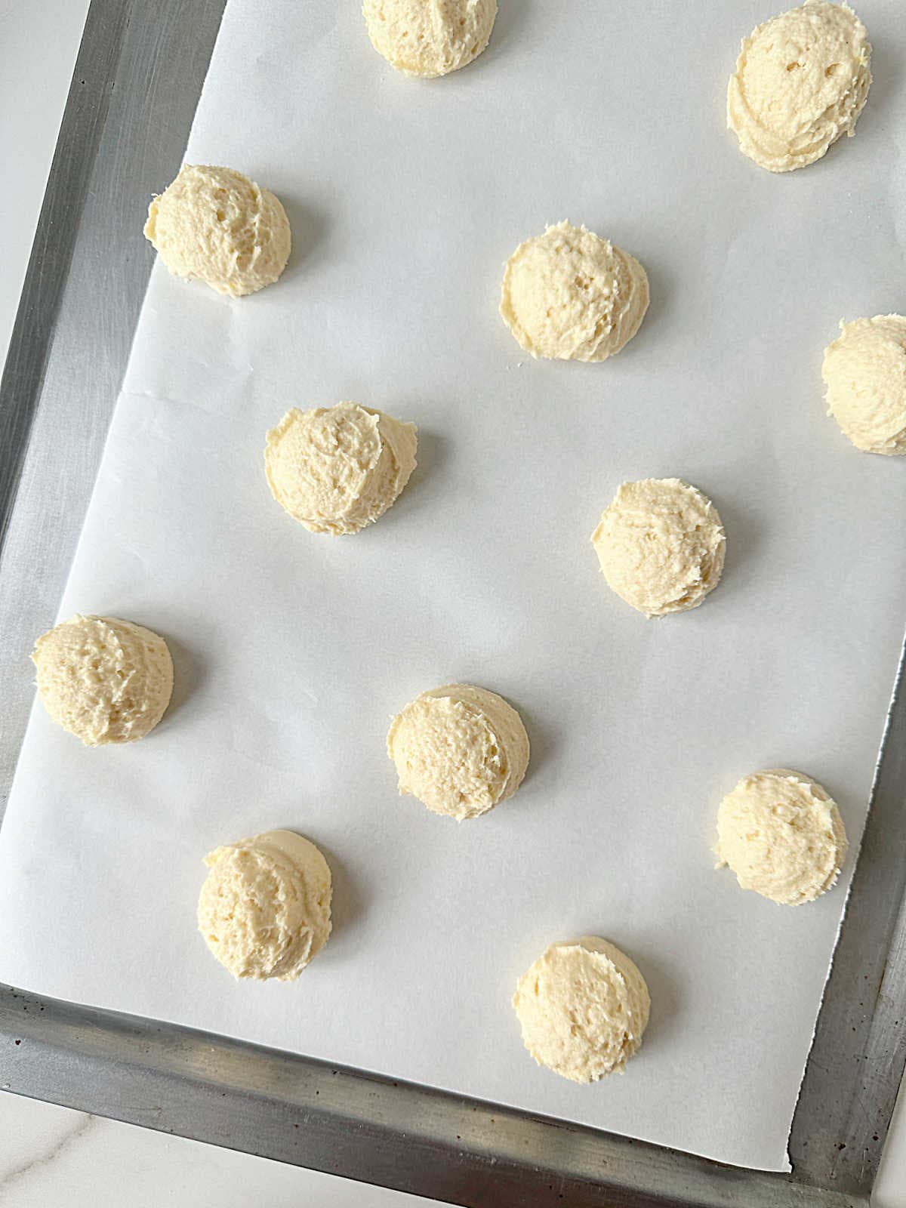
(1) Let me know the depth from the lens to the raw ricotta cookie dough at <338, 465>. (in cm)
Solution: About 38.3 centimetres from the camera.
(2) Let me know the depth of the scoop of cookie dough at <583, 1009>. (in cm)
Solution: About 38.8 centimetres from the camera.
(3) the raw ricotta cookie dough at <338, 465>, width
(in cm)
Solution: I'd say 4.6 centimetres.
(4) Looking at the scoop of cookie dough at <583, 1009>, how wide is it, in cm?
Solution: Best guess: 4.2 centimetres.
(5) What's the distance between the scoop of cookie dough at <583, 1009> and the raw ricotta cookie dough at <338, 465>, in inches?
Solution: It comes to 7.2 inches.
